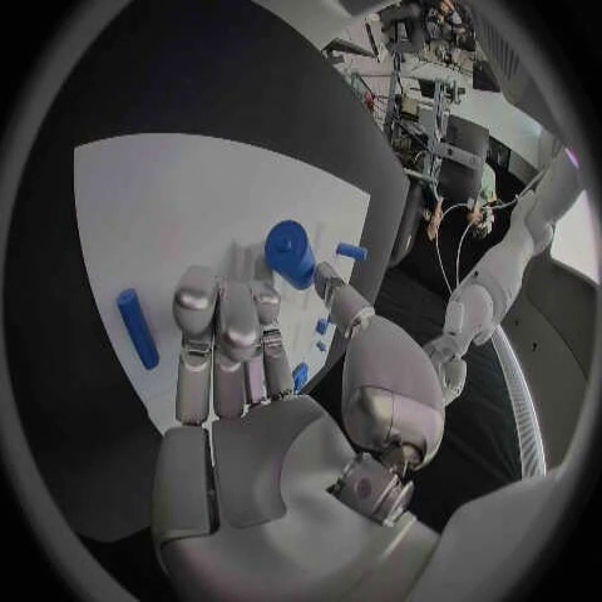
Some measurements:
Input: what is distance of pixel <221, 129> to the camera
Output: 86 millimeters
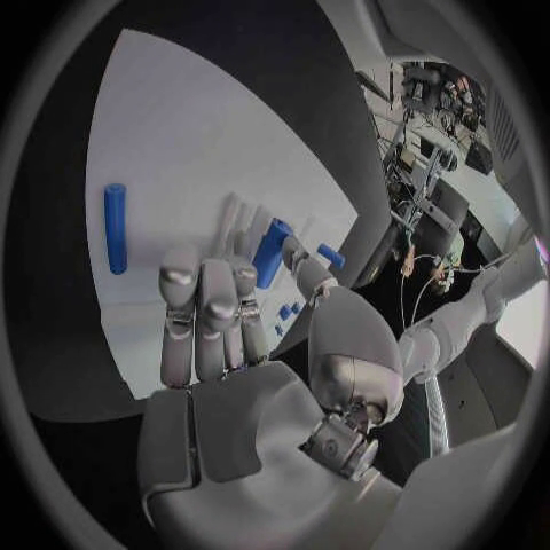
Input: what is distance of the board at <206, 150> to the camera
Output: 87 millimeters
